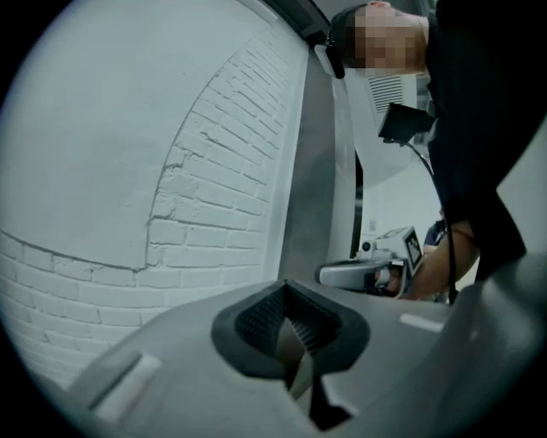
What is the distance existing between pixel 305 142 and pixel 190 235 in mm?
625

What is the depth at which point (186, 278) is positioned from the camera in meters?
0.317

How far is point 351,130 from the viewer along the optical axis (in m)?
0.704

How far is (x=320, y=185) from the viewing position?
1.586 feet

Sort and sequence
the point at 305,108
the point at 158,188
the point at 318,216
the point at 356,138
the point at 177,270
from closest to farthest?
the point at 158,188, the point at 177,270, the point at 318,216, the point at 305,108, the point at 356,138

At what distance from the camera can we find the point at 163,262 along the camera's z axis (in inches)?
10.82

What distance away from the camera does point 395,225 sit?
6.637 ft

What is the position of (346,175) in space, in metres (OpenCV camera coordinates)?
(0.336, -0.200, 0.540)

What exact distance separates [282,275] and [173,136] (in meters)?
0.606

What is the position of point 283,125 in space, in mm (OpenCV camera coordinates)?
(51, -474, 575)

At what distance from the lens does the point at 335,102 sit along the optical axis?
0.508m

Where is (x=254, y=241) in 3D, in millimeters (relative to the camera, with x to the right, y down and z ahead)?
(-73, 86, 492)

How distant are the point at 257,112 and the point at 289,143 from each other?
0.212m

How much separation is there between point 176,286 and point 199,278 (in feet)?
0.227

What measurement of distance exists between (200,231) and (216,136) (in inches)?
11.81

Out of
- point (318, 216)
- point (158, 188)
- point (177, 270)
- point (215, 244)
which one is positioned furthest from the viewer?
point (318, 216)

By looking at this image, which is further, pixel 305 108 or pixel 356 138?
pixel 356 138

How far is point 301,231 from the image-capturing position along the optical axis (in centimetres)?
50.2

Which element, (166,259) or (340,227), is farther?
(340,227)

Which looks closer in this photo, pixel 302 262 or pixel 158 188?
pixel 158 188

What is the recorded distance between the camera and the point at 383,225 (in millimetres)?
2193

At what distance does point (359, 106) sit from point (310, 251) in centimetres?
185.9

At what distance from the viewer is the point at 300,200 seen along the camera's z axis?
53.2cm
